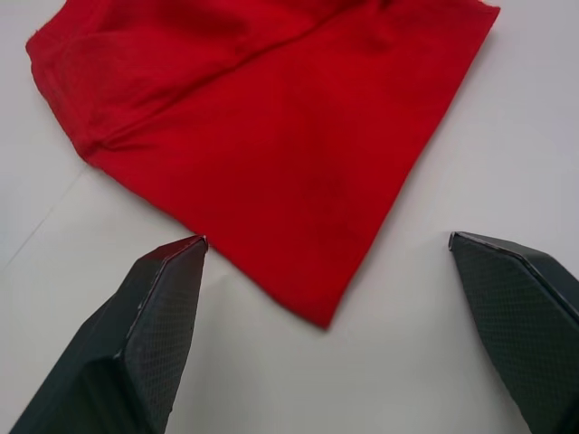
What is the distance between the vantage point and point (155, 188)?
12.9 centimetres

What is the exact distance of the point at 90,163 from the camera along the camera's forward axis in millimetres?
143

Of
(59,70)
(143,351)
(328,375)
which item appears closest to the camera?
(143,351)

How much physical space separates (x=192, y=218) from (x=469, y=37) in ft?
0.380

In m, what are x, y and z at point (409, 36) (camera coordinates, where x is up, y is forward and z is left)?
(0.067, 0.133, -0.045)

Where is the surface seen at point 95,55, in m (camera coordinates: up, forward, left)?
(0.076, 0.167, 0.092)

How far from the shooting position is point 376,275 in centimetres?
10.0

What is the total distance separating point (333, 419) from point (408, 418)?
0.058 ft

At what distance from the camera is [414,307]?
95 mm

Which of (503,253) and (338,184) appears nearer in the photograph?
(503,253)

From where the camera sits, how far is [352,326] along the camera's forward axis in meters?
0.096

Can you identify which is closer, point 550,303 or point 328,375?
point 550,303

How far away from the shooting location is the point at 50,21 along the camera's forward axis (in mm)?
193

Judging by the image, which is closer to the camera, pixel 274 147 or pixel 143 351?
pixel 143 351

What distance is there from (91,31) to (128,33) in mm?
19

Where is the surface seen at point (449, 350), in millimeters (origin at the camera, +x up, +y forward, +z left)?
(-34, 90, -40)

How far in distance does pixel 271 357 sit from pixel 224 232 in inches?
1.57

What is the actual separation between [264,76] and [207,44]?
35mm

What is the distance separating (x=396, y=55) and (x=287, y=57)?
0.041m

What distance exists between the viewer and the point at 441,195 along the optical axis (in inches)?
4.16

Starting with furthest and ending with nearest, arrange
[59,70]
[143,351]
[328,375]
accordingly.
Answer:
[59,70] > [328,375] > [143,351]

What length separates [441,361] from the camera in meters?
0.089

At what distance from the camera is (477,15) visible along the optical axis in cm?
12.7
